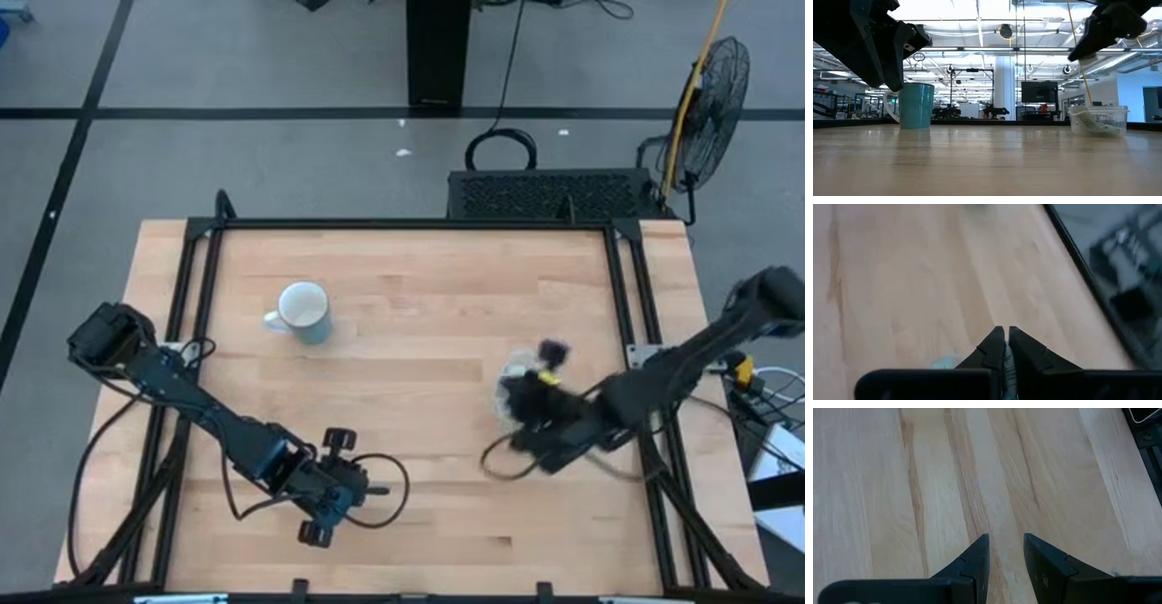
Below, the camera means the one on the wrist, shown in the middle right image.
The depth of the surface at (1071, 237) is 482 mm.
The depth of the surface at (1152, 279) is 2062 mm.
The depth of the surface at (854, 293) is 210 mm.
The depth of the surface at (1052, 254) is 437 mm.
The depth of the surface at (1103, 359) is 349 mm.
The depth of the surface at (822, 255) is 213 mm.
